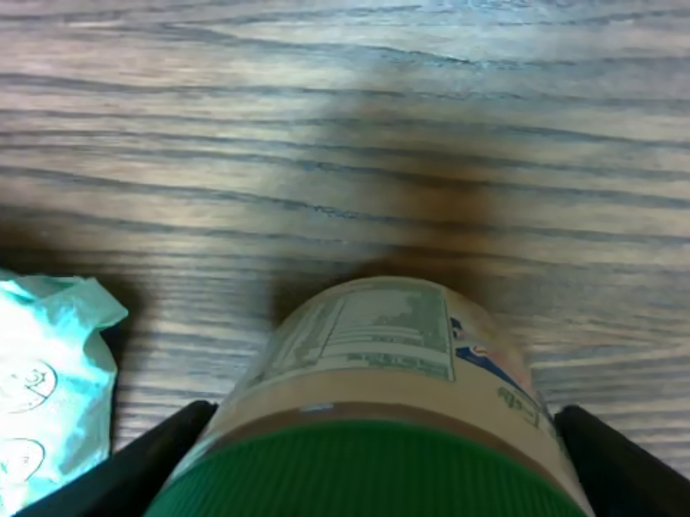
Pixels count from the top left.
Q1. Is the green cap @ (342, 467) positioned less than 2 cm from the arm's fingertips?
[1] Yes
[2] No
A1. 2

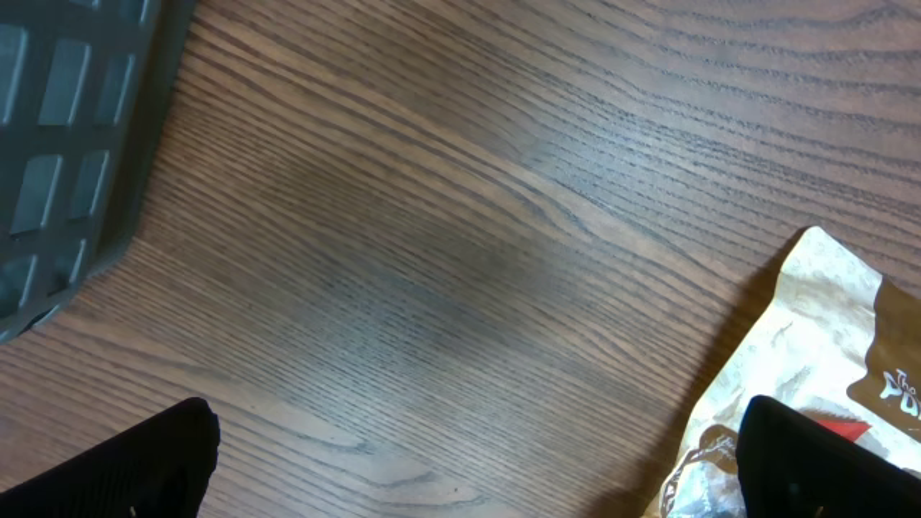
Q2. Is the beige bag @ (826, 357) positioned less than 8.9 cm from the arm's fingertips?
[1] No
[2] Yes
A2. 1

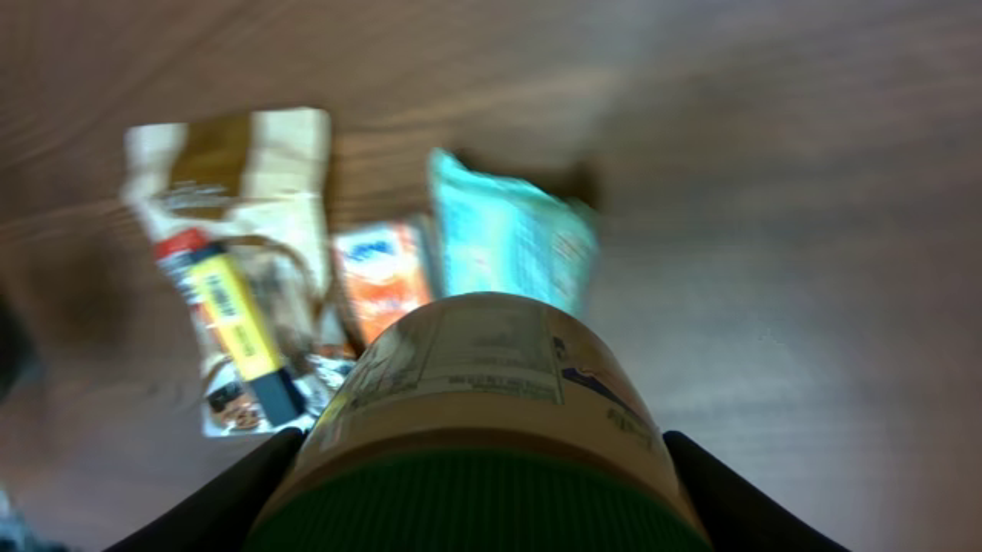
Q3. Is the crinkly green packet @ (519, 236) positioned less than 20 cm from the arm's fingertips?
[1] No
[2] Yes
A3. 2

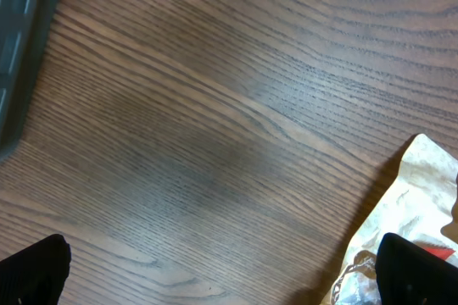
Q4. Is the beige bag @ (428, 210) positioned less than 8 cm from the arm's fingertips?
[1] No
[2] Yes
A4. 1

